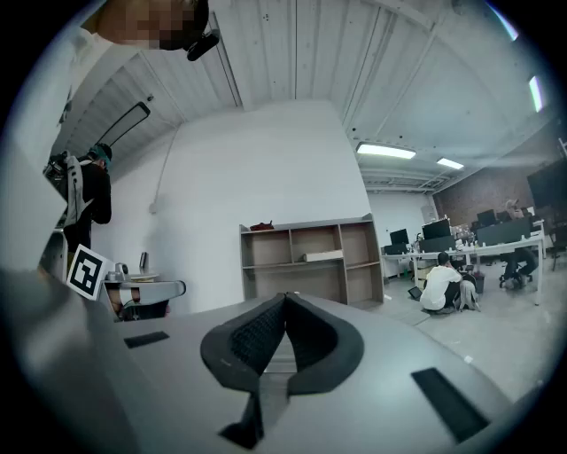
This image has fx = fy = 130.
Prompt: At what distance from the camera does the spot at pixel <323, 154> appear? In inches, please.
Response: roughly 41.9 in

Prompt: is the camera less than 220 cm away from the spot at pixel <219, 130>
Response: yes

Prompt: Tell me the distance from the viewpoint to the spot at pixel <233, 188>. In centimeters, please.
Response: roughly 102.9 cm

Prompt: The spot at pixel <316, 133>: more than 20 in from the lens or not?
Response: yes

